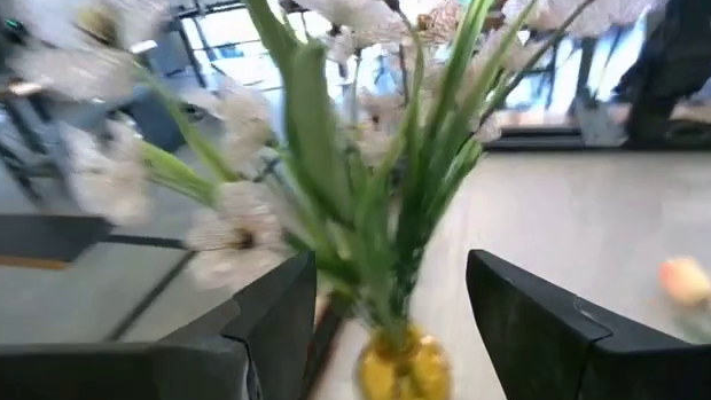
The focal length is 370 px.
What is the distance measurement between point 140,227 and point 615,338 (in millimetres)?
2539

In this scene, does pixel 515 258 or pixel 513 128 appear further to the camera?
pixel 513 128

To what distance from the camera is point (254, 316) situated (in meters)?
0.07

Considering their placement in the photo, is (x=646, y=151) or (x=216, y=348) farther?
(x=646, y=151)

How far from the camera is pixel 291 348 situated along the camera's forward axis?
0.08 m

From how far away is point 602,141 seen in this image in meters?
0.60

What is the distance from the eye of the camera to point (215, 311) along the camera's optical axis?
0.07 m

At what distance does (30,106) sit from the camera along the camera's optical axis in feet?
7.61

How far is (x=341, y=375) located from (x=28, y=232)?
2867 mm

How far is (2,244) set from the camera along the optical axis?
2.25 metres

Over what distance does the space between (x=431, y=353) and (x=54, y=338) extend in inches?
76.63

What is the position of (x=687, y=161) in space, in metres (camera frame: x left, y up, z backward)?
(-0.495, 0.058, -0.546)

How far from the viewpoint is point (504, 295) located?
0.08 metres

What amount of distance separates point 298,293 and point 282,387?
2.0 cm

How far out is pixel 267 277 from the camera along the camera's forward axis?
8.6 cm

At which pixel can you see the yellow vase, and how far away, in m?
(401,366), 0.232 m

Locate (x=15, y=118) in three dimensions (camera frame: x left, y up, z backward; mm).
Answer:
(2221, 531, -2410)

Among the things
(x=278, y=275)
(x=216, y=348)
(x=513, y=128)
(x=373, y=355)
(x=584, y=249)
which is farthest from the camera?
(x=513, y=128)
